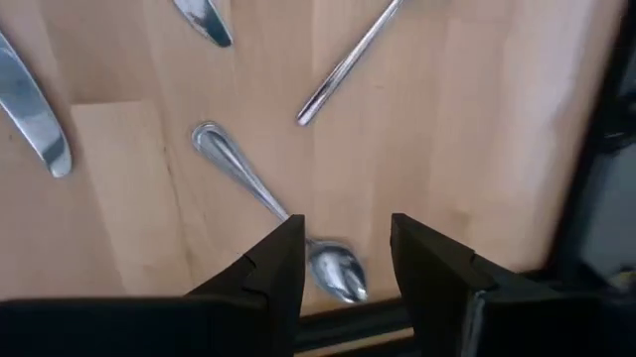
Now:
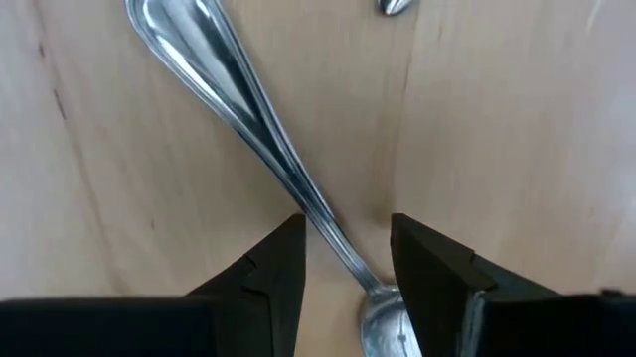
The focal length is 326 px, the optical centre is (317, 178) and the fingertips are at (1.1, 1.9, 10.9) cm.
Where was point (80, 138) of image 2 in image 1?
[176, 182]
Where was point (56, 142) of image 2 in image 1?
[165, 185]
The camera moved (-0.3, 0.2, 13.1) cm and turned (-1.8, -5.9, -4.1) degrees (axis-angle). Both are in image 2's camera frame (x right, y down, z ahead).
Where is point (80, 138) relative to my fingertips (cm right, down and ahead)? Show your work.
In image 1: (176, 182)
Lens distortion: small
Corrected for the turn = (176, 182) rotated by (1.8, 5.9, 4.1) degrees = (215, 163)
Disparity in x = 215 - 80 = 135 px
Pixels from centre = 215 - 317 = -102 px
Depth = (focal length · move right - pixels from centre · move ahead) / disparity = (326 · (-0.3) - (-102) · 13.1) / 135 = (-97.8 - (-1336.2)) / 135 = 1238.4 / 135 = 9.2 cm
Right of the camera = (x - centre x) · depth / focal length = (80 - 317) · 9.2 / 326 = -6.7 cm
Down from the camera = (y - centre y) · depth / focal length = (138 - 178) · 9.2 / 326 = -1.1 cm
Offset = (right, down, depth) - fingertips = (-6.7, -1.1, 9.2) - (1.1, 1.9, 10.9) = (-7.8, -3.0, -1.7) cm
Between the fingers? no
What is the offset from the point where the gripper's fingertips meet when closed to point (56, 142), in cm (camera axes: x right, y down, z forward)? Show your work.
In image 1: (165, 185)
Lens distortion: small
Corrected for the turn = (165, 185) rotated by (1.8, 5.9, 4.1) degrees = (204, 165)
Disparity in x = 204 - 56 = 148 px
Pixels from centre = 204 - 317 = -113 px
Depth = (focal length · move right - pixels from centre · move ahead) / disparity = (326 · (-0.3) - (-113) · 13.1) / 148 = (-97.8 - (-1480.3)) / 148 = 1382.5 / 148 = 9.3 cm
Right of the camera = (x - centre x) · depth / focal length = (56 - 317) · 9.3 / 326 = -7.4 cm
Down from the camera = (y - centre y) · depth / focal length = (142 - 178) · 9.3 / 326 = -1.0 cm
Offset = (right, down, depth) - fingertips = (-7.4, -1.0, 9.3) - (1.1, 1.9, 10.9) = (-8.5, -2.9, -1.6) cm
Between the fingers? no
